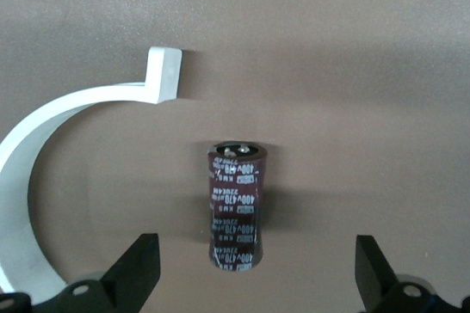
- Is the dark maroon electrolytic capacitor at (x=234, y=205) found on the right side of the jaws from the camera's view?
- no
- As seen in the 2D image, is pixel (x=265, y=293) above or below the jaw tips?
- below
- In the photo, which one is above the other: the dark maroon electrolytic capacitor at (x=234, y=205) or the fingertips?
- the dark maroon electrolytic capacitor at (x=234, y=205)
